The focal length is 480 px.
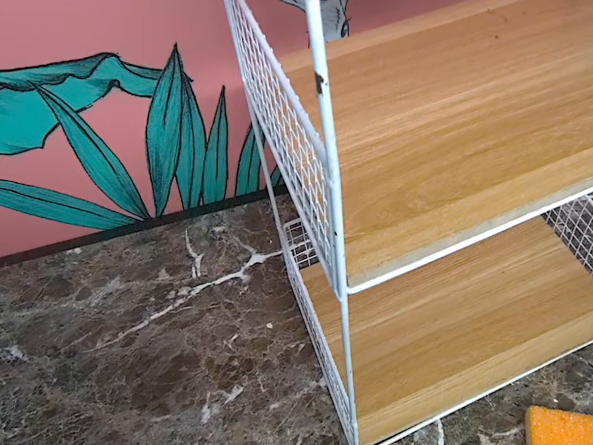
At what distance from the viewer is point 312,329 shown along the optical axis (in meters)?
0.484

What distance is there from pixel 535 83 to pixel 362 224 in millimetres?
155

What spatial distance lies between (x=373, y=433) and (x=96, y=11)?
0.439 m

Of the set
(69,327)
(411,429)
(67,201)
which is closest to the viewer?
(411,429)

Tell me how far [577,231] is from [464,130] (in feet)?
1.109

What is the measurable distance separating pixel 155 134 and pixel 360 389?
0.350m

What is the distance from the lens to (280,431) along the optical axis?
434mm

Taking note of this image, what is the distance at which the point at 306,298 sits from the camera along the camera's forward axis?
1.475 ft

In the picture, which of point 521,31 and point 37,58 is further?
point 37,58

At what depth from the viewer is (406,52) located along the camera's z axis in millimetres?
336

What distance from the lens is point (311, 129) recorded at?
0.198m

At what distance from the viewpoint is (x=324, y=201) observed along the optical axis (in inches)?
8.68

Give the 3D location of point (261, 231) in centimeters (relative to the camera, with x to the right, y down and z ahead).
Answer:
(-3.8, 1.1, 58.8)

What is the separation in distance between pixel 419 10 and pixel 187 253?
0.376 m

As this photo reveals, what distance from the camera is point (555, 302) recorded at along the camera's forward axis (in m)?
0.452

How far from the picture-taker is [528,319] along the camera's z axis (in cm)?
44.7

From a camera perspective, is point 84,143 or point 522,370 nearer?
point 522,370

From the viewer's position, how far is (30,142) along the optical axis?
0.553 meters

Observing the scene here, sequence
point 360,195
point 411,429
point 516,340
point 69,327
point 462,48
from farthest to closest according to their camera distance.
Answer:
point 69,327 → point 516,340 → point 411,429 → point 462,48 → point 360,195

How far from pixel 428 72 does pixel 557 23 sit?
0.112 m

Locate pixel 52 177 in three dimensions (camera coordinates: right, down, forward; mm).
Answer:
(-267, -45, 585)

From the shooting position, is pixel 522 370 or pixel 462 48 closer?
pixel 462 48

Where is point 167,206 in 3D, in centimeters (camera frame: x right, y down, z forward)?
(-15.9, -1.8, 64.5)
